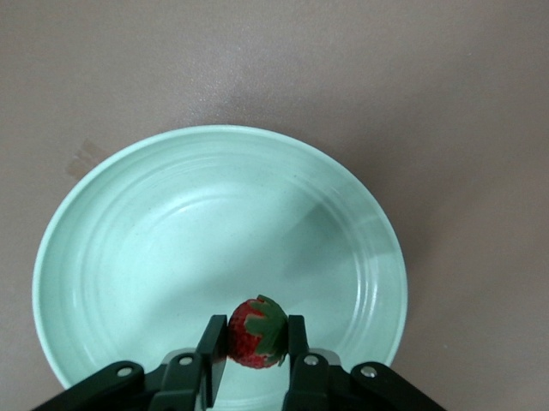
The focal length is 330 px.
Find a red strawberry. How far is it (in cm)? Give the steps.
Location: (244, 338)
Edge pixels: (257, 296), (257, 368)
Size in the image = 368 − 296 = 72 px
Physical size ≈ 3.2 cm
Distance = focal length × physical size ÷ size in the image = 330 × 3.2 ÷ 72 = 14.7 cm
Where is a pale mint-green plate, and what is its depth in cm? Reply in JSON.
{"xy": [102, 205], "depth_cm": 17.0}
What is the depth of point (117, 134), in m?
0.18
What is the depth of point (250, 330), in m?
0.14
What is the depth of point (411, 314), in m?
0.21
